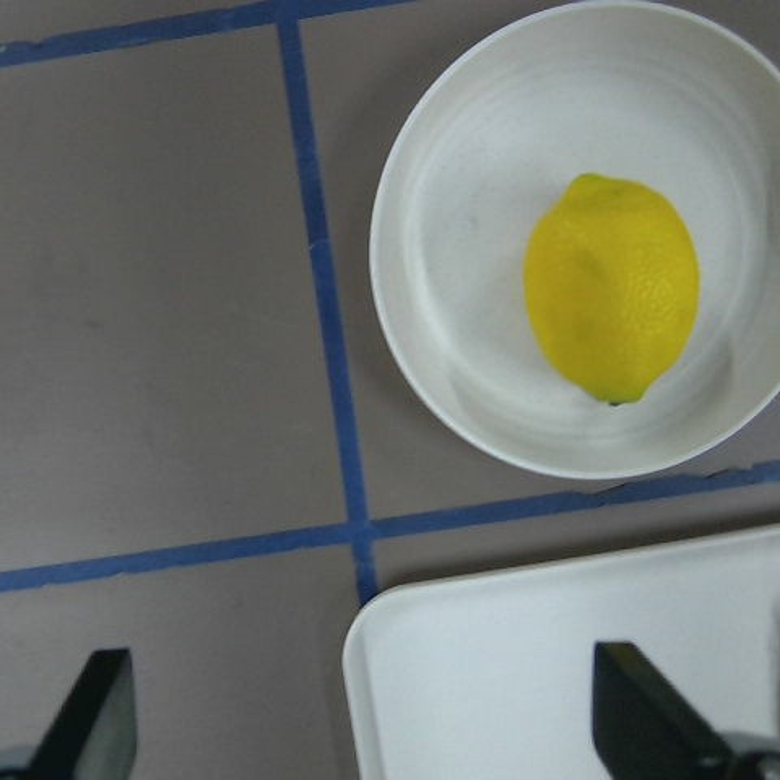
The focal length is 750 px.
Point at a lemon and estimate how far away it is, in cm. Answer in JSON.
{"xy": [611, 272], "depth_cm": 28.0}
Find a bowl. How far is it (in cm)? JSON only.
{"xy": [644, 93], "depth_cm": 32.8}
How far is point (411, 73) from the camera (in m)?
0.33
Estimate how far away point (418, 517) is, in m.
0.36
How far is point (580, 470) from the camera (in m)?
0.33
